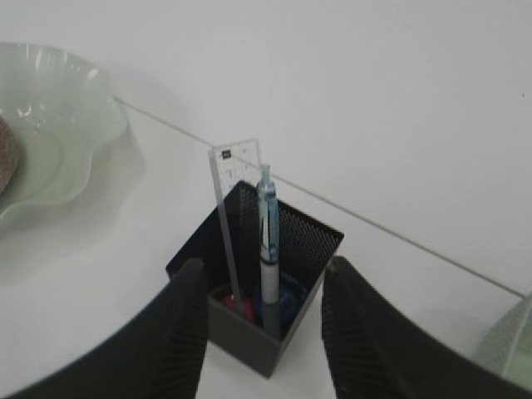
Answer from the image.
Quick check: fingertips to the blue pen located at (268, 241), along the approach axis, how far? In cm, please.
Still 10.6 centimetres.
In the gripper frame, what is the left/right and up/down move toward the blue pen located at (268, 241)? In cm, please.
Shift 0.4 centimetres right and 5.8 centimetres down.
